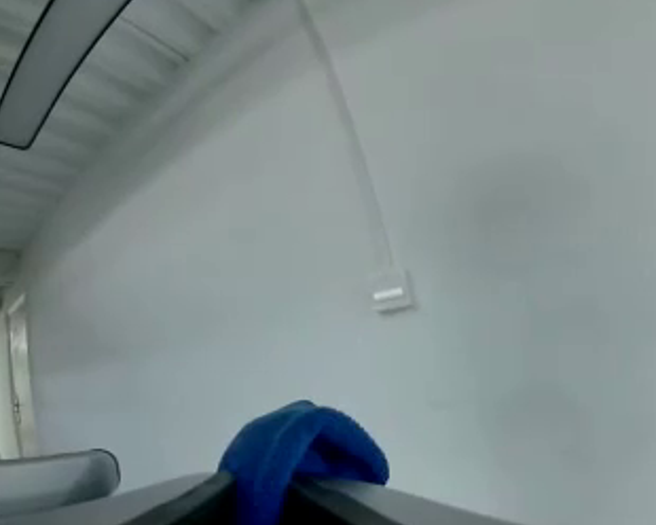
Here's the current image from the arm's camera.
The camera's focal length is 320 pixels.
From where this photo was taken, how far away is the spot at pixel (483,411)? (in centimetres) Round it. Looks like 63 centimetres.
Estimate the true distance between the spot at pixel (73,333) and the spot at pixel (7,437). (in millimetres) Roughly 3245 millimetres.
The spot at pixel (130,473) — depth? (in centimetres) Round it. Roughly 112 centimetres.
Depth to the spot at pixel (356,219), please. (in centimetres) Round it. It's 82 centimetres away.
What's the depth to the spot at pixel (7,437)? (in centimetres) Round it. Roughly 244 centimetres from the viewpoint.
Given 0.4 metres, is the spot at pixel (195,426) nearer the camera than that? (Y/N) N
